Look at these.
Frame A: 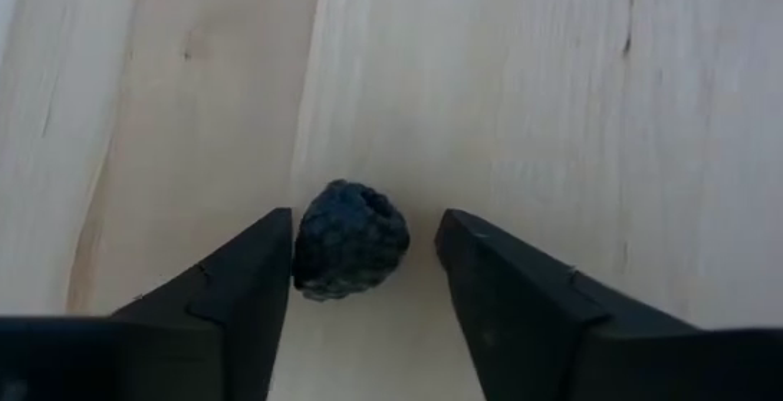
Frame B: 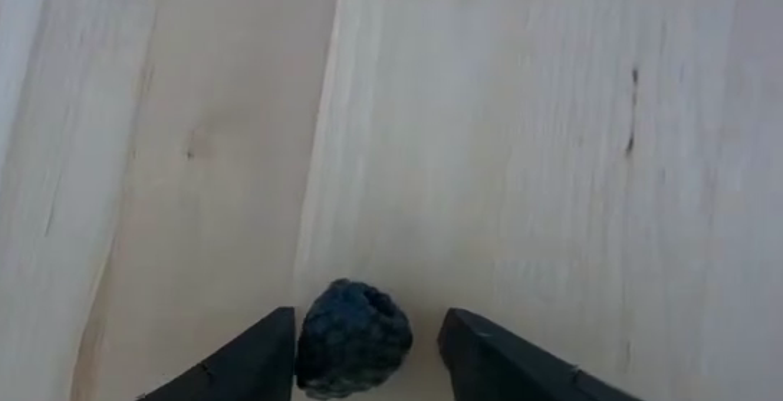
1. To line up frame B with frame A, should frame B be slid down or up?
up
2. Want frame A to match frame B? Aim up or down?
up
